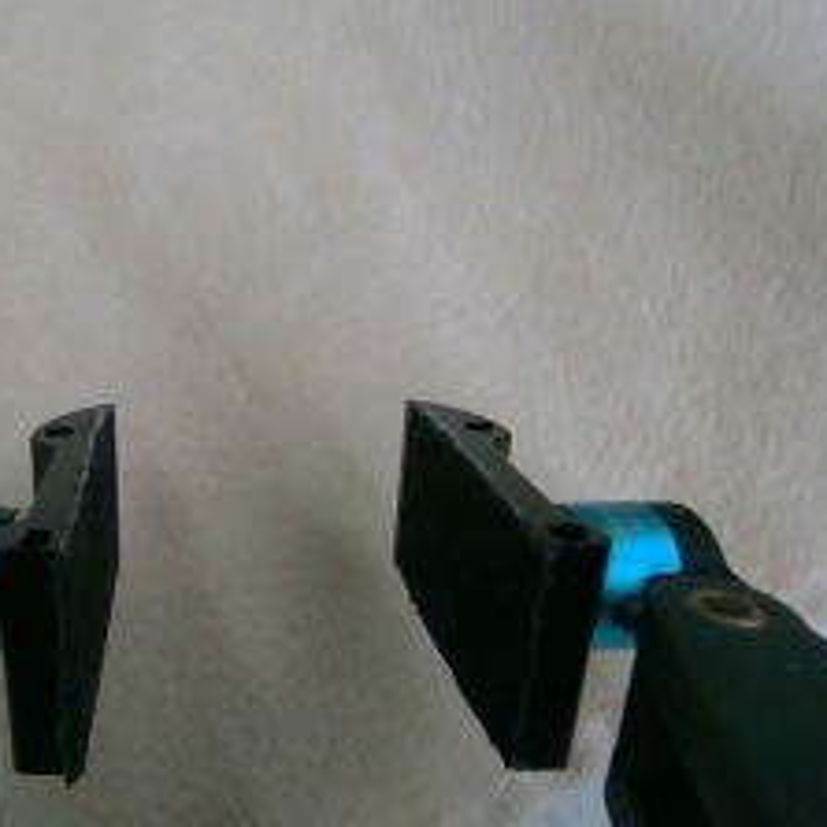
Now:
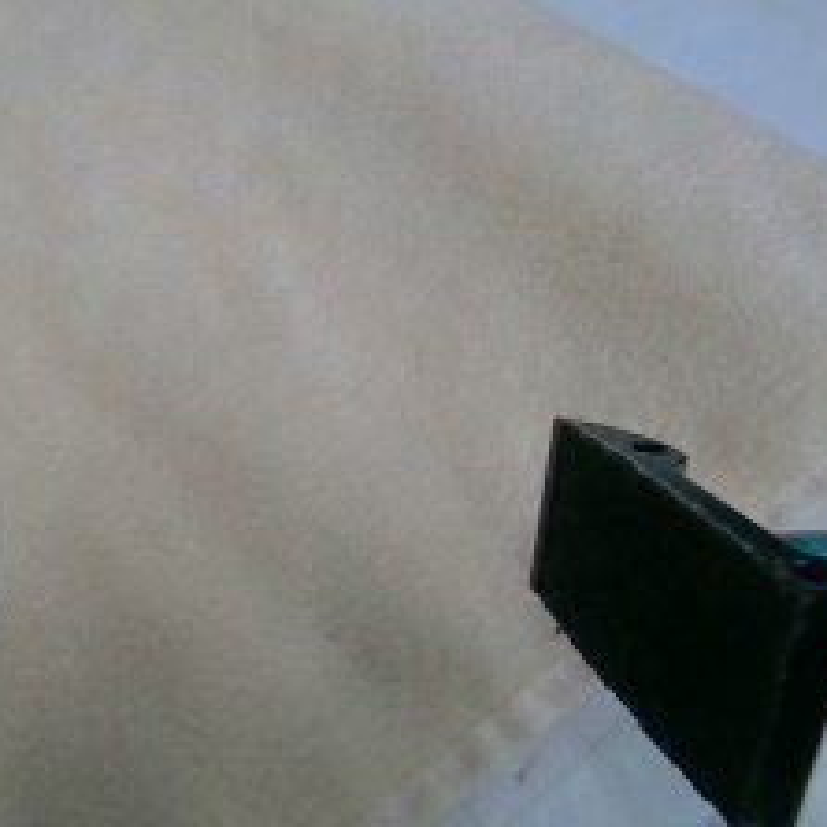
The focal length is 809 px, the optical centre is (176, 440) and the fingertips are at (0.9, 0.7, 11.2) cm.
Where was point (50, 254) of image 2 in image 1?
[103, 123]
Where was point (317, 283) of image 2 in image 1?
[419, 181]
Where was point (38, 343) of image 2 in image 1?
[85, 225]
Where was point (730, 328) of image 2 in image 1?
out of view
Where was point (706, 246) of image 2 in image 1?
out of view
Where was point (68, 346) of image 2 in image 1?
[120, 232]
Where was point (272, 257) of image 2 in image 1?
[367, 146]
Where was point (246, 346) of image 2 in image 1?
[331, 248]
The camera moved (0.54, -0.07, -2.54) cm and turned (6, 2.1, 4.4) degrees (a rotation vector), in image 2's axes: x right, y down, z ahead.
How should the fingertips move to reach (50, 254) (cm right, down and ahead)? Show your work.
In image 1: (103, 123)
Lens distortion: small
Corrected for the turn = (103, 123) rotated by (-6, -2.1, -4.4) degrees = (56, 223)
Parallax in y = 223 − 254 = -31 px
Pixels from centre = 223 − 440 = -217 px
Depth = (focal length × move down − pixels from centre × move ahead) ÷ parallax = (809 × (-0.07) − (-217) × (-2.54)) ÷ (-31) = (-56.63 − 551.18) ÷ (-31) = -607.81 ÷ (-31) = 19.6 cm
Right of the camera = (x − centre x) × depth ÷ focal length = (50 − 176) × 19.6 ÷ 809 = -3.1 cm
Down from the camera = (y − centre y) × depth ÷ focal length = (254 − 440) × 19.6 ÷ 809 = -4.5 cm
Offset = (right, down, depth) − fingertips = (-3.1, -4.5, 19.6) − (0.9, 0.7, 11.2) = (-4.0, -5.2, 8.4) cm
If I closed now, would that point be between the fingertips? no
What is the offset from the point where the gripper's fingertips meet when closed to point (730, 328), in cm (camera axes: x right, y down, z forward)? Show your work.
In image 1: out of view, so can't triangulate
Depth by eye ≈ 17.8 cm
Right of the camera = (x − centre x) × depth ÷ focal length = (730 − 176) × 17.8 ÷ 809 = 12.2 cm
Down from the camera = (y − centre y) × depth ÷ focal length = (328 − 440) × 17.8 ÷ 809 = -2.5 cm
Offset = (right, down, depth) − fingertips = (12.2, -2.5, 17.8) − (0.9, 0.7, 11.2) = (11.3, -3.2, 6.6) cm
If I closed now, would that point be between the fingertips? no
